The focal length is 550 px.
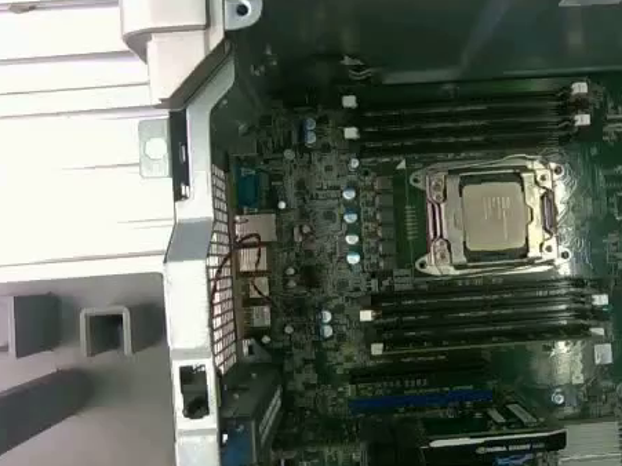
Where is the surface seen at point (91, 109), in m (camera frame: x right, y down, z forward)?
(-0.151, -0.085, 0.390)

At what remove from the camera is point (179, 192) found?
0.227m

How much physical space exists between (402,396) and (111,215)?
231mm

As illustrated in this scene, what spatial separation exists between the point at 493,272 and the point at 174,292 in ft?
0.719

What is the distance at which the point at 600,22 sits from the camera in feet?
0.884

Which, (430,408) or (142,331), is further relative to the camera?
(142,331)

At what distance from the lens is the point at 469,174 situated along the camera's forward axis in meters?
0.348

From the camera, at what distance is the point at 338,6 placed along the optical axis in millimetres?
229

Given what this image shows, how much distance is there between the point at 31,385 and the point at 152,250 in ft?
0.356

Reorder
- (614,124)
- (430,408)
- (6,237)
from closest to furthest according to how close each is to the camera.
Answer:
(430,408)
(614,124)
(6,237)

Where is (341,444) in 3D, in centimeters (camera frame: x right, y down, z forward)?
(1.9, 13.1, 33.7)

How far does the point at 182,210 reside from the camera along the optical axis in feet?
0.740

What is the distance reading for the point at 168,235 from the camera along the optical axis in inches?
15.04

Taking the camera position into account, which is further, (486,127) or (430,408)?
(486,127)

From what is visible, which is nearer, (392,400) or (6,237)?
(392,400)

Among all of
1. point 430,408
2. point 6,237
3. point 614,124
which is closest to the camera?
point 430,408

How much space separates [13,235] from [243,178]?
6.68 inches

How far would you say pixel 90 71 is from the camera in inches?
15.42

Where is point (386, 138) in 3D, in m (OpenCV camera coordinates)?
(0.050, -0.062, 0.356)

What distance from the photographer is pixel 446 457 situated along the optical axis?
278mm

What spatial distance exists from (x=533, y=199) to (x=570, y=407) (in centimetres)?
13.9

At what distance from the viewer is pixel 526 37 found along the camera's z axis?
11.35 inches

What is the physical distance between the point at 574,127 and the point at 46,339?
1.216 ft
